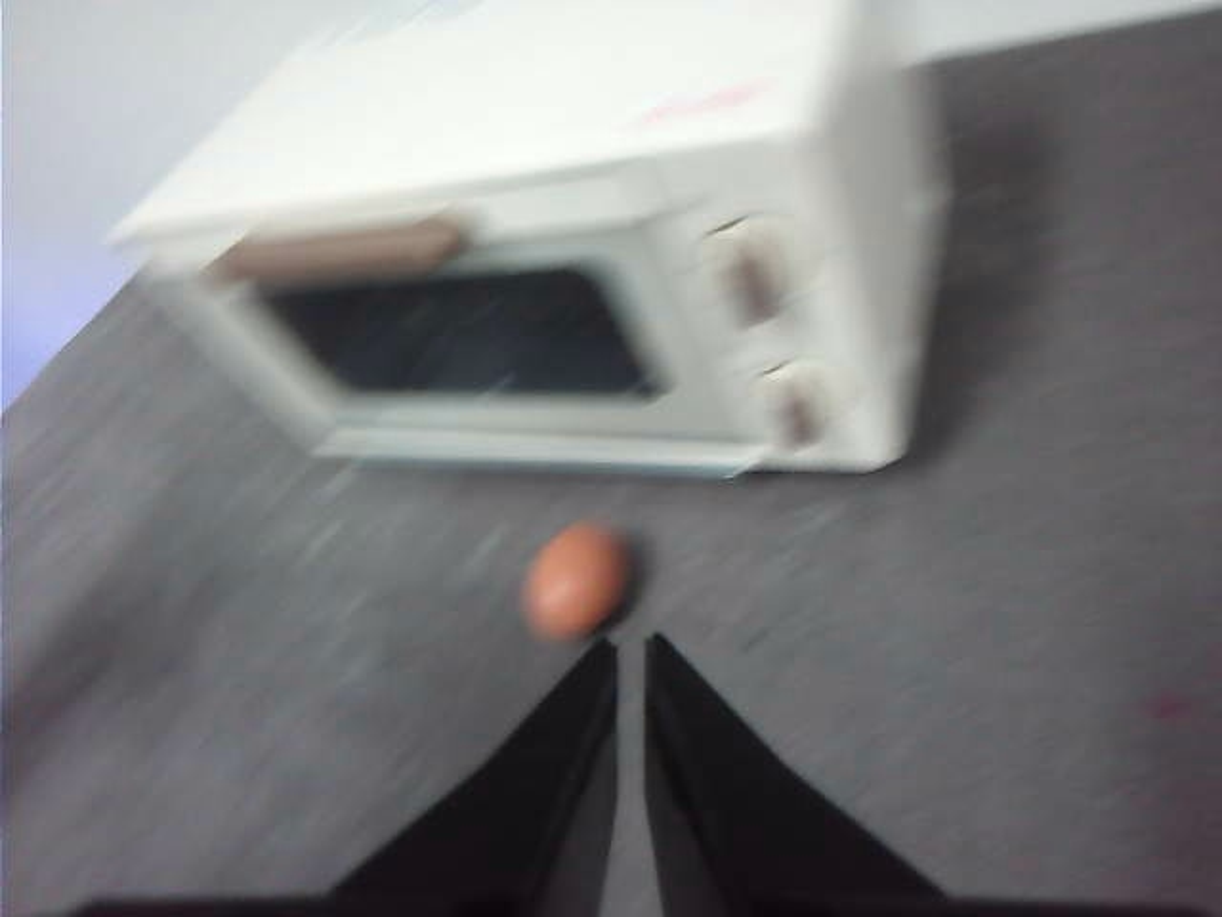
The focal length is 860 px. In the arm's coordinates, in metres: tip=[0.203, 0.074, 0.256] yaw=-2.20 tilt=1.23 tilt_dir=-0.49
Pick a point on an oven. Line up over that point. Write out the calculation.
Oven: pixel (571, 285)
Spot straight below the gripper: below the image
Error right in the image ≈ -0.057 m
Error up in the image ≈ 0.254 m
Image right, in the arm's axes = (cos(yaw), sin(yaw)) = (cos(-2.20), sin(-2.20)) = (-0.589, -0.808)
Image up, in the arm's axes = (-sin(yaw), cos(yaw)) = (0.808, -0.589)
Move = error right × image right + error up × image up = -0.057 × (-0.589, -0.808) + 0.254 × (0.808, -0.589) = (0.239, -0.104) m
Goal = tip + move = (0.203, 0.074) + (0.239, -0.104) = (0.442, -0.030) m
Length of the move = √(0.239² + (-0.104)²) = 0.261 m
Lined up before moving (within 0.02 m)? 0.261 ≥ 0.02, so no
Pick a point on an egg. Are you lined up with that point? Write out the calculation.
Egg: pixel (575, 581)
Spot straight below the gripper: below the image
Error right in the image ≈ -0.098 m
Error up in the image ≈ 0.184 m
Image right, in the arm's axes = (cos(yaw), sin(yaw)) = (cos(-2.20), sin(-2.20)) = (-0.589, -0.808)
Image up, in the arm's axes = (-sin(yaw), cos(yaw)) = (0.808, -0.589)
Move = error right × image right + error up × image up = -0.098 × (-0.589, -0.808) + 0.184 × (0.808, -0.589) = (0.206, -0.029) m
Goal = tip + move = (0.203, 0.074) + (0.206, -0.029) = (0.409, 0.045) m
Length of the move = √(0.206² + (-0.029)²) = 0.208 m
Lined up (within 0.02 m)? 0.208 ≥ 0.02, so no
